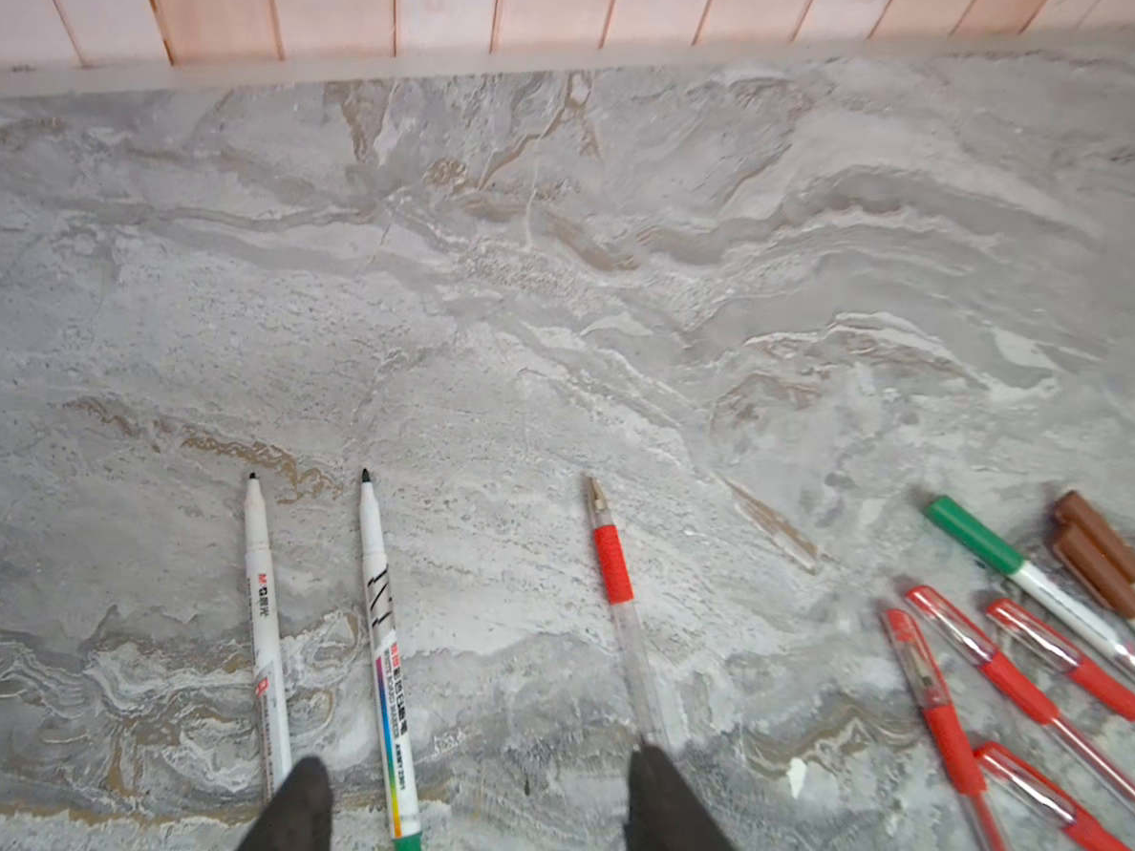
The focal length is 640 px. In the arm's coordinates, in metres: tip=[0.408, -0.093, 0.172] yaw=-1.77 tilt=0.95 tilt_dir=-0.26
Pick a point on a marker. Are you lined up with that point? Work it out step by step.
Marker: pixel (391, 696)
Spot straight below the gripper: (433, 785)
Error right in the picture ≈ -0.017 m
Error up in the picture ≈ 0.027 m
Picture right, in the arm's axes = (cos(yaw), sin(yaw)) = (cos(-1.77), sin(-1.77)) = (-0.198, -0.980)
Picture up, in the arm's axes = (-sin(yaw), cos(yaw)) = (0.980, -0.198)
Move = error right × picture right + error up × picture up = -0.017 × (-0.198, -0.980) + 0.027 × (0.980, -0.198) = (0.030, 0.011) m
Target = tip + move = (0.408, -0.093) + (0.030, 0.011) = (0.438, -0.082) m
Length of the move = √(0.030² + 0.011²) = 0.032 m
Lined up (within 0.02 m)? 0.032 ≥ 0.02, so no
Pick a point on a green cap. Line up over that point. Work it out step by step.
Green cap: pixel (951, 517)
Spot straight below the gripper: (433, 785)
Error right in the picture ≈ 0.230 m
Error up in the picture ≈ 0.098 m
Picture right, in the arm's axes = (cos(yaw), sin(yaw)) = (cos(-1.77), sin(-1.77)) = (-0.198, -0.980)
Picture up, in the arm's axes = (-sin(yaw), cos(yaw)) = (0.980, -0.198)
Move = error right × picture right + error up × picture up = 0.230 × (-0.198, -0.980) + 0.098 × (0.980, -0.198) = (0.050, -0.245) m
Target = tip + move = (0.408, -0.093) + (0.050, -0.245) = (0.458, -0.338) m
Length of the move = √(0.050² + (-0.245)²) = 0.250 m
Lined up to begin with (within 0.02 m)? 0.250 ≥ 0.02, so no
